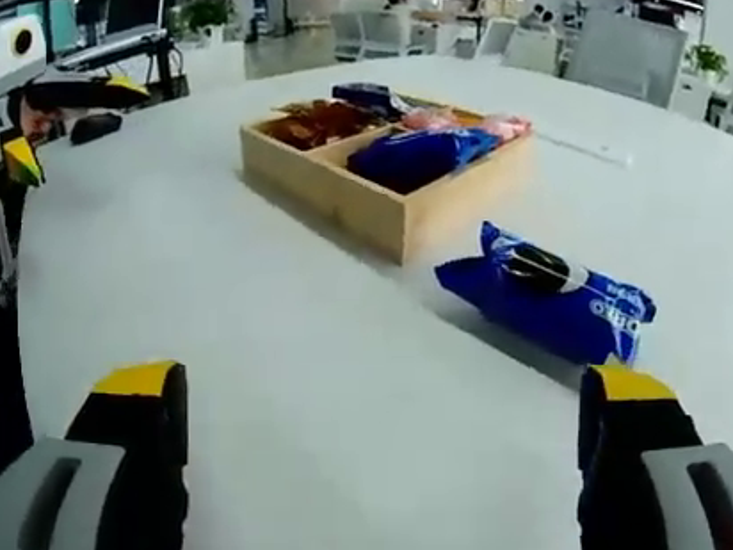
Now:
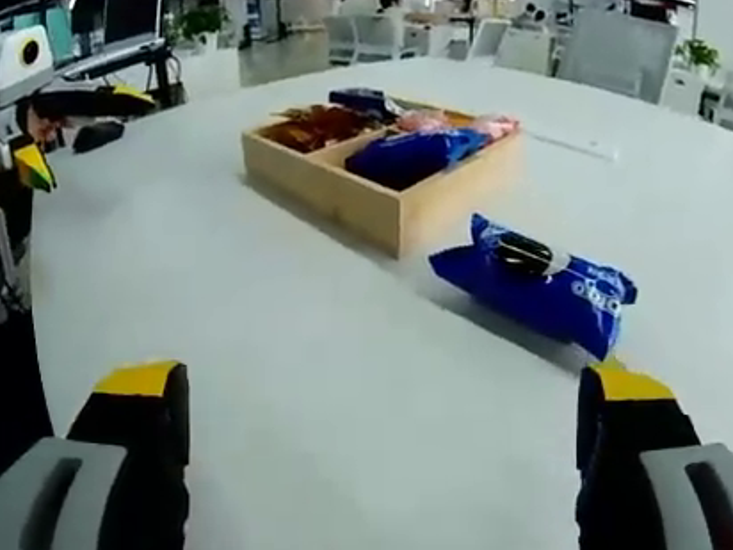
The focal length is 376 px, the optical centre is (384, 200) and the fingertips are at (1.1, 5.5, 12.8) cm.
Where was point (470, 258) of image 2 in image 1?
[480, 271]
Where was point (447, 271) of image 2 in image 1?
[454, 283]
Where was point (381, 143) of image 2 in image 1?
[386, 141]
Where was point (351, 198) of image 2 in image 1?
[352, 198]
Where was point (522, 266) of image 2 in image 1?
[536, 280]
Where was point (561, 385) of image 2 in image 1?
[569, 406]
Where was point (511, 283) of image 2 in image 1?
[524, 299]
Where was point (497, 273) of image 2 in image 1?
[508, 287]
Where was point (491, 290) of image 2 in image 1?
[502, 306]
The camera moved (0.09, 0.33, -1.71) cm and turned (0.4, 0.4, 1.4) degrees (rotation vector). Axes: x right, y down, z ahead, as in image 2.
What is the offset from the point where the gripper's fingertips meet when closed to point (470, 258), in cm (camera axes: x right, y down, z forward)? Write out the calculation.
In image 1: (480, 271)
Lens distortion: small
Without the rotation = (480, 271) rotated by (-0.4, -0.4, -1.4) degrees = (479, 271)
Disparity in y = 271 - 258 = 13 px
Pixels from centre = 271 - 200 = 71 px
Depth = (focal length · move down - pixels from centre · move ahead) / disparity = (376 · 0.33 - 71 · (-1.71)) / 13 = (124.08 - (-121.41)) / 13 = 245.49 / 13 = 18.9 cm
Right of the camera = (x - centre x) · depth / focal length = (470 - 384) · 18.9 / 376 = 4.3 cm
Down from the camera = (y - centre y) · depth / focal length = (258 - 200) · 18.9 / 376 = 2.9 cm
From the fingertips = (right, down, depth) - fingertips = (4.3, 2.9, 18.9) - (1.1, 5.5, 12.8) = (3.2, -2.6, 6.1) cm
Is that point where the fingertips would close? no
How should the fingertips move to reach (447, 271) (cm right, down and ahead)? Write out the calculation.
In image 1: (454, 283)
Lens distortion: small
Without the rotation = (454, 283) rotated by (-0.4, -0.4, -1.4) degrees = (453, 284)
Disparity in y = 284 - 271 = 13 px
Pixels from centre = 284 - 200 = 84 px
Depth = (focal length · move down - pixels from centre · move ahead) / disparity = (376 · 0.33 - 84 · (-1.71)) / 13 = (124.08 - (-143.64)) / 13 = 267.72 / 13 = 20.6 cm
Right of the camera = (x - centre x) · depth / focal length = (447 - 384) · 20.6 / 376 = 3.5 cm
Down from the camera = (y - centre y) · depth / focal length = (271 - 200) · 20.6 / 376 = 3.9 cm
From the fingertips = (right, down, depth) - fingertips = (3.5, 3.9, 20.6) - (1.1, 5.5, 12.8) = (2.4, -1.6, 7.8) cm
Is that point where the fingertips would close? no
